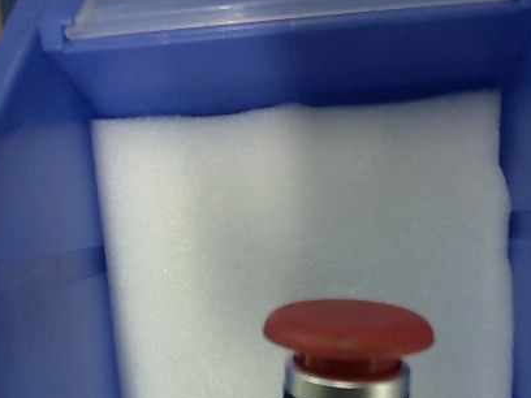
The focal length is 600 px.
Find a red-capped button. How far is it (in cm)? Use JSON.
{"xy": [345, 338], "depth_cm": 12.4}
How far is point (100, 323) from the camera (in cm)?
24.7
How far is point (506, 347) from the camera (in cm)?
26.1
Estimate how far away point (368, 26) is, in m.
0.21
